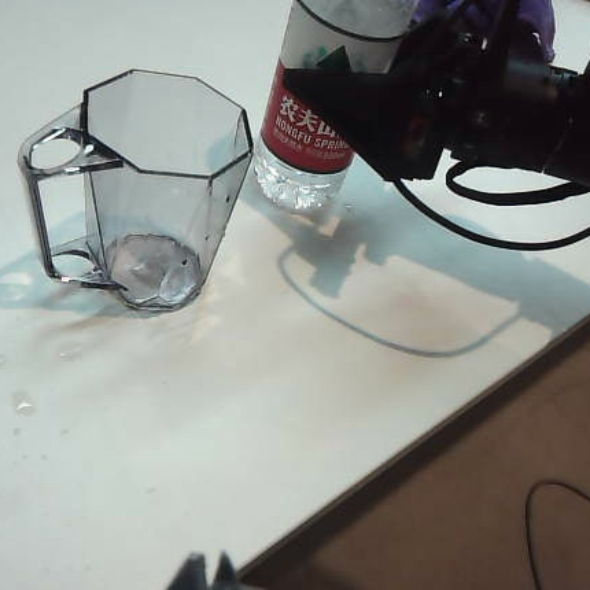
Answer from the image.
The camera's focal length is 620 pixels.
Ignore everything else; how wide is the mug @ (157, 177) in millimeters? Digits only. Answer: 101
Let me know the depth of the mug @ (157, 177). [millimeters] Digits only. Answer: 277
